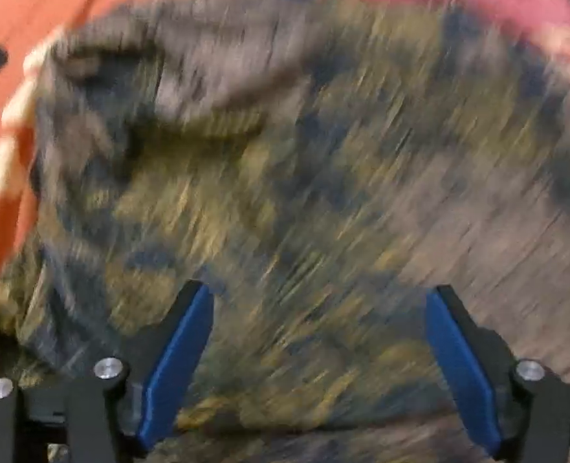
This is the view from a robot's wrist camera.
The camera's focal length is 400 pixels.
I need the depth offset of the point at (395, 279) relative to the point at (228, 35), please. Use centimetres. Depth difference is -3.5 cm.
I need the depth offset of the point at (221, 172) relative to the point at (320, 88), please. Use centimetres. Depth difference is -3.3 cm.
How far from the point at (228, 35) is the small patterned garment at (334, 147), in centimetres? approx 9.2 cm
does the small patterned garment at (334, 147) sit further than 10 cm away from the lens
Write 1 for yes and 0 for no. 1
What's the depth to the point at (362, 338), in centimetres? The camera is 15.6 cm from the point at (362, 338).
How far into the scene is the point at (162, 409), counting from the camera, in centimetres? I'd say 7.6 cm.
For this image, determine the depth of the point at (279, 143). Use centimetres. Close to 19.8 cm.
